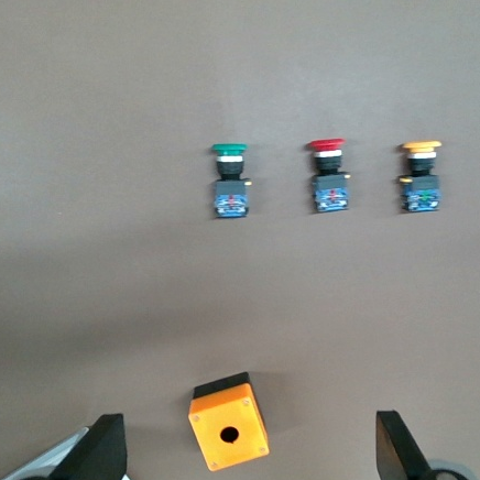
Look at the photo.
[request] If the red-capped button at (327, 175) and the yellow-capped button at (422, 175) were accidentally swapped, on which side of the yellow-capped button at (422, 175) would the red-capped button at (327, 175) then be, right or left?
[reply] Right.
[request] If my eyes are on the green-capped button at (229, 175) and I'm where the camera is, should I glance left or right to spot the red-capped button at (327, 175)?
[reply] Right.
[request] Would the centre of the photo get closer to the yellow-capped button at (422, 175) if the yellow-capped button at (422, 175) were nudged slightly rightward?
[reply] No.
